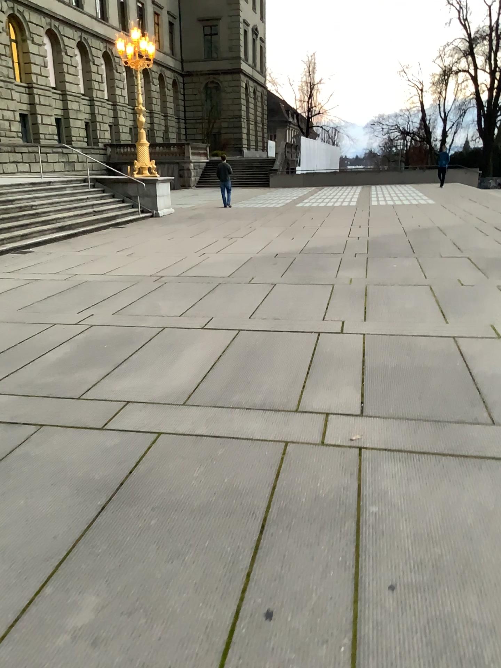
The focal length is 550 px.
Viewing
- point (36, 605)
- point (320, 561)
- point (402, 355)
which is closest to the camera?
point (36, 605)

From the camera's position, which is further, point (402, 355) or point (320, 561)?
point (402, 355)

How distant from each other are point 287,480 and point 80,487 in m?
1.00

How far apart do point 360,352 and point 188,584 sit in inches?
111

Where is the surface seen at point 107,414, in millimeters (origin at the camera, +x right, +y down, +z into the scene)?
(-891, 552, 3461)

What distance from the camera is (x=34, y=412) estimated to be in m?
3.51

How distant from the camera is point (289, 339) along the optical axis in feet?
15.9

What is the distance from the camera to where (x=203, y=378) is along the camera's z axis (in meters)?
4.03

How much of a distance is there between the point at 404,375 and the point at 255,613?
2.47m

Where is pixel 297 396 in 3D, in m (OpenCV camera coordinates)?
(0.32, 0.47, 3.68)

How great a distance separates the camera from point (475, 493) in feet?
8.41

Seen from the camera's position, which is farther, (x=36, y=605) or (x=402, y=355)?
(x=402, y=355)

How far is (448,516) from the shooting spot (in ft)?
7.86

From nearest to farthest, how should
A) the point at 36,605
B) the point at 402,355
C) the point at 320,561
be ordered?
the point at 36,605 < the point at 320,561 < the point at 402,355

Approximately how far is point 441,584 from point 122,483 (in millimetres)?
1496

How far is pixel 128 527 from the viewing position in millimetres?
2365

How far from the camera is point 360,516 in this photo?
2410 millimetres

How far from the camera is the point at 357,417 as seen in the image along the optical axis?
3.37m

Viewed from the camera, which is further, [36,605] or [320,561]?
[320,561]

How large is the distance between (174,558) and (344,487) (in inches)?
34.8

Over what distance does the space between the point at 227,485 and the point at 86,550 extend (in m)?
0.72

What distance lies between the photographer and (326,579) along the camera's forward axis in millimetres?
2049

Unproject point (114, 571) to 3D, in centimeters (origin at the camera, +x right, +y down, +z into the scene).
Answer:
(-51, 93, 211)
